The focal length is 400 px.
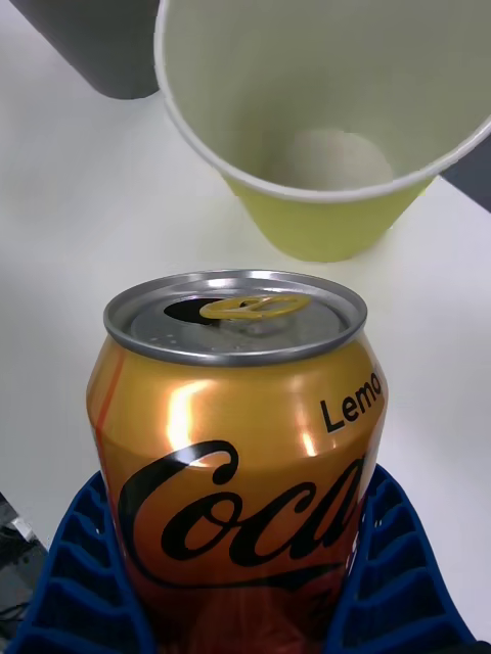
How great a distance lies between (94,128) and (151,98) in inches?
3.31

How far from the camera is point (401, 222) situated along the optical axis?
1.406 feet

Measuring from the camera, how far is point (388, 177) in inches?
16.64

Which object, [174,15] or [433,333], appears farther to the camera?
[433,333]

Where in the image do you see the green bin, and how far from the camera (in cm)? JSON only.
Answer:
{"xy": [325, 153], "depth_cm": 43.7}

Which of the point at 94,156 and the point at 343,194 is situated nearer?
the point at 343,194

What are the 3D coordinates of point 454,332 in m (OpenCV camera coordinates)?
(0.218, 0.002, 0.409)

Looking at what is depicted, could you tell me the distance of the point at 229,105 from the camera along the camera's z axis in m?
0.33

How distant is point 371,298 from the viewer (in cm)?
42.6

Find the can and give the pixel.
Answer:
(238, 451)

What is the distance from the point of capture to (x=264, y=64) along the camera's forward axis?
333 millimetres

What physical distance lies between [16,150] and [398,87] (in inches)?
18.78

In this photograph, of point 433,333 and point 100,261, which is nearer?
point 433,333

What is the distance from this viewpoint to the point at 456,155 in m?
0.19

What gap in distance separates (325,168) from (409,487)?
346 mm

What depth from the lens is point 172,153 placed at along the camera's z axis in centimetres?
49.1

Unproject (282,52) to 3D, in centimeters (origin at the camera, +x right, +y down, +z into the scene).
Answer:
(3.4, -23.1, 33.0)

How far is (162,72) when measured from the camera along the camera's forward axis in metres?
0.24

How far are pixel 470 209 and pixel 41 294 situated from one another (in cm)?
49.8
